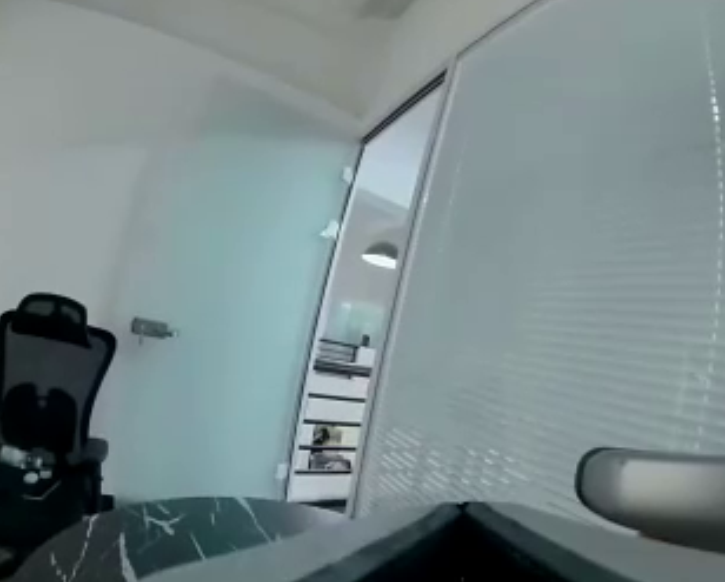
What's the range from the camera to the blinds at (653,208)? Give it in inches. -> 19.2 inches
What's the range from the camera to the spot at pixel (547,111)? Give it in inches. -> 31.4 inches
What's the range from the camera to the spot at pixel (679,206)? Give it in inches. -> 17.4 inches
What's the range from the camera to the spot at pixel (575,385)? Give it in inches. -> 21.2 inches
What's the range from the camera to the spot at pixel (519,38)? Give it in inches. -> 39.6 inches
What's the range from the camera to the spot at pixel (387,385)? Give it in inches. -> 43.6 inches
